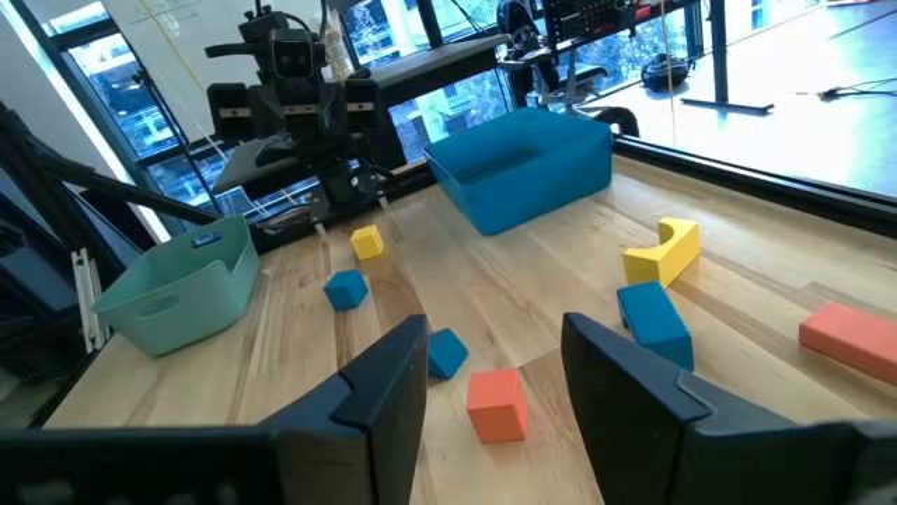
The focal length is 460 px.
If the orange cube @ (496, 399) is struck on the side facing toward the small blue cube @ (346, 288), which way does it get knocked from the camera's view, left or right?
Right
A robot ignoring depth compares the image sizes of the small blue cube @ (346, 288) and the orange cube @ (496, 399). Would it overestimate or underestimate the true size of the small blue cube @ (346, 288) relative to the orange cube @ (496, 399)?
Underestimate
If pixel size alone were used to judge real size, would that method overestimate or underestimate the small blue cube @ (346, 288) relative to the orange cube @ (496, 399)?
Underestimate
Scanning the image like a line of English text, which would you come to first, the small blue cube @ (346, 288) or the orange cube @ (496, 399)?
The small blue cube
